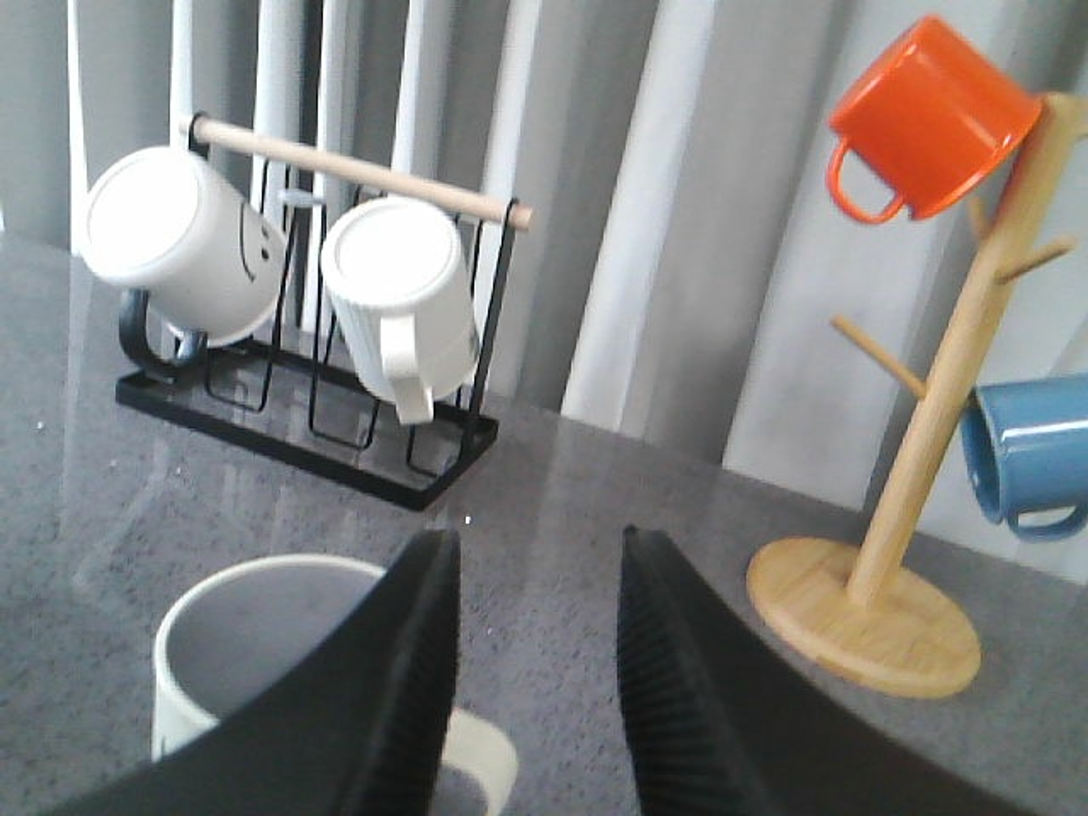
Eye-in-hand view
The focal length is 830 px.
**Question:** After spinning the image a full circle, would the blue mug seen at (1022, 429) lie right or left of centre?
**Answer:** Right

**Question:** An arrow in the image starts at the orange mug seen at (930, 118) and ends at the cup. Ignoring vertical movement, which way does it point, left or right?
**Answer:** Left

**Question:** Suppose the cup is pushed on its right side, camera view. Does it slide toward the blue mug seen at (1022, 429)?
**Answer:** No

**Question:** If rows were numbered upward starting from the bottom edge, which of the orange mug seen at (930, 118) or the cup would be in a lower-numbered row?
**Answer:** The cup

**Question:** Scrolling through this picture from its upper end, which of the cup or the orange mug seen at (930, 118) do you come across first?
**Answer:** The orange mug

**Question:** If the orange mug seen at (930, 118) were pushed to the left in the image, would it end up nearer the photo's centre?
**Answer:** Yes

